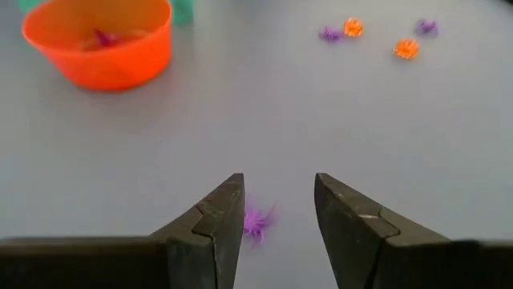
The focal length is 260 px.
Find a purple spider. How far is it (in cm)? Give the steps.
Pixel: (257, 221)
Endpoints: (258, 209), (258, 243)
Size in the image = 243 - 209 = 34 px
True size ≈ 2.1 cm
Distance = focal length * true size / size in the image = 260 * 2.1 / 34 = 16.1 cm
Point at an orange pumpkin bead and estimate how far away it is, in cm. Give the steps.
Pixel: (406, 47)
Endpoints: (397, 45), (418, 52)
Size in the image = sqrt((418 - 397)^2 + (52 - 45)^2) = 22 px
True size ≈ 2.4 cm
Distance = focal length * true size / size in the image = 260 * 2.4 / 22 = 28.4 cm
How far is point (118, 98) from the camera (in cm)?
22.8
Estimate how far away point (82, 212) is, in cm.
16.4
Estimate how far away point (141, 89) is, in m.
0.236
